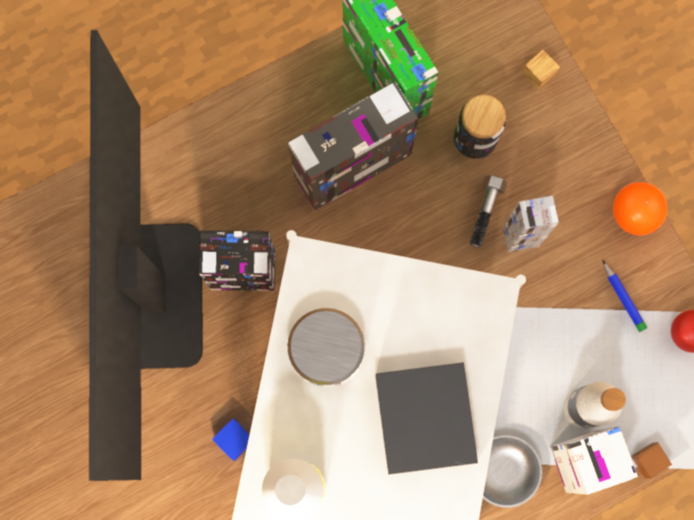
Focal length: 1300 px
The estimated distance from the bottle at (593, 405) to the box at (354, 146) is 0.5m.
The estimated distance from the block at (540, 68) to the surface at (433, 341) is 0.7m.
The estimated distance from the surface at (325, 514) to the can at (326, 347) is 0.2m.
